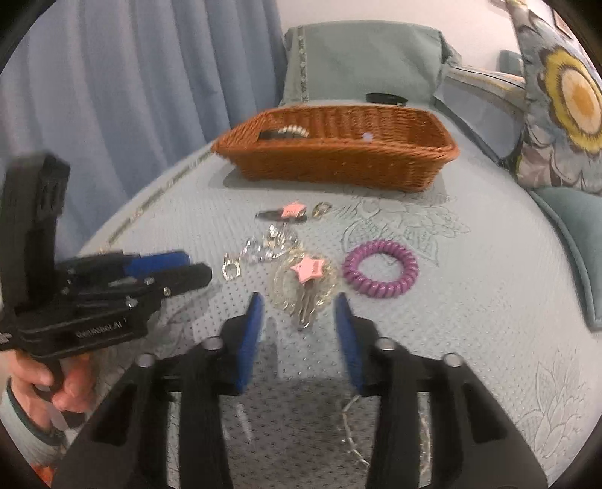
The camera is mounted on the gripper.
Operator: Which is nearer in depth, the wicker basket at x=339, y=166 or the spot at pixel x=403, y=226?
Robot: the spot at pixel x=403, y=226
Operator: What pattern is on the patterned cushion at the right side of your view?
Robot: It has a large flower design with yellow in its centre on a grey background.
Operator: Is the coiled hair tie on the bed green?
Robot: No, it's purple.
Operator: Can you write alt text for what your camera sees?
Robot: A gripper reaches over hair accessories scattered on a pale bedspread, with a brown woven basket behind them.
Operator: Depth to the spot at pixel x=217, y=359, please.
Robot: 6.9 centimetres
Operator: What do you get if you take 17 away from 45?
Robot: Taking 17 away from 45 leaves 28.
